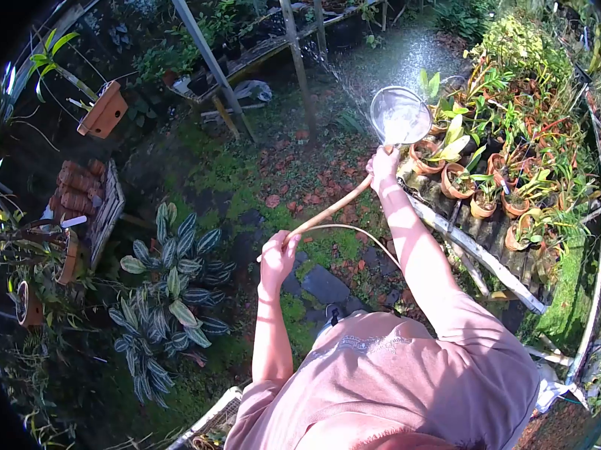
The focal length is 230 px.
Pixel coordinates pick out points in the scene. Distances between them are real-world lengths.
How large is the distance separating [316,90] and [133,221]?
205.8 centimetres

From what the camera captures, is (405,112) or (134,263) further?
(134,263)

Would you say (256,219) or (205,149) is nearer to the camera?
(256,219)

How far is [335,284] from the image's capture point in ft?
4.724

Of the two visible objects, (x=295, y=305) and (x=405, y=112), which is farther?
(x=295, y=305)

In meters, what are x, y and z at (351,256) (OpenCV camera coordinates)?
(0.338, 0.208, 1.496)

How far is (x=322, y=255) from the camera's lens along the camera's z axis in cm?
152.8

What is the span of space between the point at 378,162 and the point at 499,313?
1.398m

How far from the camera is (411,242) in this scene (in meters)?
0.419

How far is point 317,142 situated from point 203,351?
1.934 metres

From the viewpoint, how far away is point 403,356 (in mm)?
233

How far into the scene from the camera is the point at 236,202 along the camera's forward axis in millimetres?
1787

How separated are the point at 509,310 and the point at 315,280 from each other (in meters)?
1.387

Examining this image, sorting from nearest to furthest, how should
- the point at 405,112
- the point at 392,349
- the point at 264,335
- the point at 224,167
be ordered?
1. the point at 392,349
2. the point at 264,335
3. the point at 405,112
4. the point at 224,167

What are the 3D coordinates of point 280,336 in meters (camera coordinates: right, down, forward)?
(-0.047, 0.241, 0.459)

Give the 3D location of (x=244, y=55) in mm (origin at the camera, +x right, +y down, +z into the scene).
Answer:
(-509, -1446, 1544)

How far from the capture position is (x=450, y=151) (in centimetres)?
58.3

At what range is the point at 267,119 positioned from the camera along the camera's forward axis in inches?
80.81

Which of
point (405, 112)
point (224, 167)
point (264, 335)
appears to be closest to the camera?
point (264, 335)

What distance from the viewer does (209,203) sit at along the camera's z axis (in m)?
1.837

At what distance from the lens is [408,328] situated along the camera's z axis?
0.381 meters

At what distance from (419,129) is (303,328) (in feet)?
4.194

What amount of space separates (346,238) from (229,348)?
1191 millimetres
